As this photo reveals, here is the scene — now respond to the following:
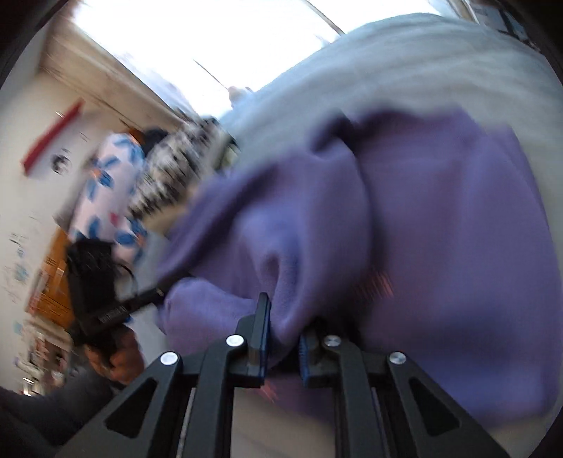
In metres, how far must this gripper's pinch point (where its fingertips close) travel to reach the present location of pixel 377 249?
0.081

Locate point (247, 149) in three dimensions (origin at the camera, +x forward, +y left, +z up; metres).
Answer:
(0.493, 0.086, 0.229)

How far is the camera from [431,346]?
10.2 centimetres

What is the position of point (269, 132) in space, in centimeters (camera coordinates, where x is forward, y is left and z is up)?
(45.3, 3.0, 25.4)

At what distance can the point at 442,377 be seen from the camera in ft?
0.281

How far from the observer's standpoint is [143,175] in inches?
21.52

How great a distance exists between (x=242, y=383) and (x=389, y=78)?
457 mm

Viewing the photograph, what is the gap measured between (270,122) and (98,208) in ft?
2.464

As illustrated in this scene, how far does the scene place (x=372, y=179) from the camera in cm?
18.2

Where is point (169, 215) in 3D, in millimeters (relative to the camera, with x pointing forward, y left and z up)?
(511, 299, 71)

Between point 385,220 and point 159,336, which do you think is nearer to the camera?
point 385,220

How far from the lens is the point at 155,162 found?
53.9 cm

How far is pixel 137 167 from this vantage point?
2.715 feet

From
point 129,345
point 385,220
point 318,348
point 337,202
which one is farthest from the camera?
point 129,345

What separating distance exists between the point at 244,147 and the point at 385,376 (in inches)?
21.99

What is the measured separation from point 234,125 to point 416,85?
0.644 metres

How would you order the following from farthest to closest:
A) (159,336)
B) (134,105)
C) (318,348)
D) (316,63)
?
1. (134,105)
2. (316,63)
3. (159,336)
4. (318,348)

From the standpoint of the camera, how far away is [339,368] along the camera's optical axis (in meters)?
0.066

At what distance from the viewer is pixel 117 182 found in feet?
2.332

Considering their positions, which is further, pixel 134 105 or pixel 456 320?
pixel 134 105

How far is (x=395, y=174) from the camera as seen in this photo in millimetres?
171

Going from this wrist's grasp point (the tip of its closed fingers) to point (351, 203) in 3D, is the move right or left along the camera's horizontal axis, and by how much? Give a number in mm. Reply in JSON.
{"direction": "right", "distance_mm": 40}

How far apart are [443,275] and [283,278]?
11.1 centimetres

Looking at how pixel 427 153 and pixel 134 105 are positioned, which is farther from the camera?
pixel 134 105

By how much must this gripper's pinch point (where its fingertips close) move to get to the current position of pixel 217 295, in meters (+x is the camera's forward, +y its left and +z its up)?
(0.027, 0.050, -0.004)

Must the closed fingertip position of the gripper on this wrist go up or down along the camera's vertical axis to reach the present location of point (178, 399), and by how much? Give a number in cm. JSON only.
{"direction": "down", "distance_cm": 1.8}

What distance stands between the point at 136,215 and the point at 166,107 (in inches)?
42.03
